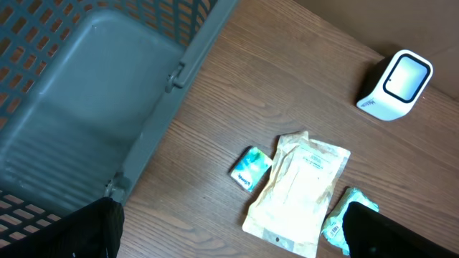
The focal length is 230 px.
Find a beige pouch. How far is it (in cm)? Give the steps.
Position in the image: (287, 211)
Edges: (276, 244), (321, 142)
Span in pixels = sqrt((321 - 276)^2 + (244 - 142)^2) = 111 px
Real span: about 22.1 cm
Distance = focal length * real span / span in pixels = 230 * 22.1 / 111 = 45.8 cm
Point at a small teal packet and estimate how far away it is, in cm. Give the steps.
Position in the image: (254, 164)
Edges: (239, 183), (263, 152)
Span in pixels = sqrt((263 - 239)^2 + (183 - 152)^2) = 39 px
Real span: about 7.3 cm
Distance = focal length * real span / span in pixels = 230 * 7.3 / 39 = 43.1 cm
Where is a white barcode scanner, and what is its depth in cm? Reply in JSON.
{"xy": [399, 77], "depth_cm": 45.9}
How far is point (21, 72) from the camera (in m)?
0.353
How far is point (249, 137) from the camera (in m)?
0.476
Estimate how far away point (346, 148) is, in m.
0.504
